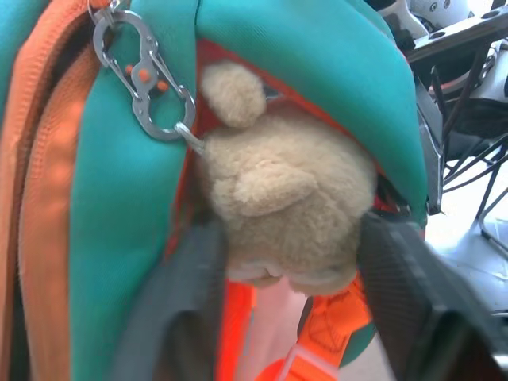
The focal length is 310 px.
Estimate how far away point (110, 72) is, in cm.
7.7
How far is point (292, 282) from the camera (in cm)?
9.5
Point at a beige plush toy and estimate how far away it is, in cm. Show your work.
Position in the image: (290, 182)
Edge pixels: (205, 179), (375, 177)
Span in the image = sqrt((375 - 205)^2 + (179 - 177)^2) = 170 px
Actual span ≈ 4.8 cm
Distance from the camera = focal length * actual span / span in the image = 310 * 4.8 / 170 = 8.8 cm
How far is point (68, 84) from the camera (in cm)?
7.9
